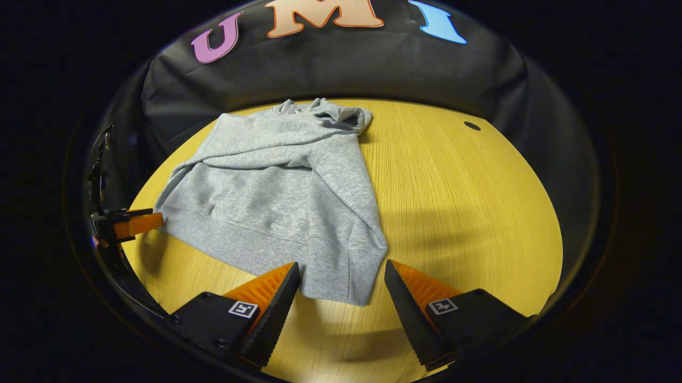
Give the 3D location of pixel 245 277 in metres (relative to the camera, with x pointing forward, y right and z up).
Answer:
(0.128, -0.091, -0.088)

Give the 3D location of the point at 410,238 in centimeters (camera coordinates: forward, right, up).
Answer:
(15.2, 6.7, -4.6)

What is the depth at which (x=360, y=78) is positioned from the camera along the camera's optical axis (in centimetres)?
41.1

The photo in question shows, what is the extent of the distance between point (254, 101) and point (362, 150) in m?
0.552

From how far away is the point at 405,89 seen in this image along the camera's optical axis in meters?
0.416

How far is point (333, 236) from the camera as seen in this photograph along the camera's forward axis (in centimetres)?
15.2

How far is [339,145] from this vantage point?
229 millimetres

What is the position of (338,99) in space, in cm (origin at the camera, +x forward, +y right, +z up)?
(47.1, -1.0, 35.7)

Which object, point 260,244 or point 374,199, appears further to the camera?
point 374,199

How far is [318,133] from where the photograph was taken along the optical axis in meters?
0.249

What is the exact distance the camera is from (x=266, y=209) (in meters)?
0.182

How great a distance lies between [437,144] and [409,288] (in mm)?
281

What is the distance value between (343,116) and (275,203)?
0.548 ft

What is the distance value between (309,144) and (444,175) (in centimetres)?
20.2

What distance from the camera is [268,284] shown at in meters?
0.098

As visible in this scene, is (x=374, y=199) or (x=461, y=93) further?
(x=461, y=93)

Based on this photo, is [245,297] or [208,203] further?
[208,203]

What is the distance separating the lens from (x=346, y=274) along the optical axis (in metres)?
0.130

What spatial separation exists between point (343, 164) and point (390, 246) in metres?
0.122

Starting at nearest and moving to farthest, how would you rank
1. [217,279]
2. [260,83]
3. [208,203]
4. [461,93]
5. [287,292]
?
1. [287,292]
2. [217,279]
3. [208,203]
4. [461,93]
5. [260,83]

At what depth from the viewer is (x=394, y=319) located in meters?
0.100

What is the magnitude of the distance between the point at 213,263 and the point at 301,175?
167mm

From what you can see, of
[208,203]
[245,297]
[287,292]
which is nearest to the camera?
[245,297]
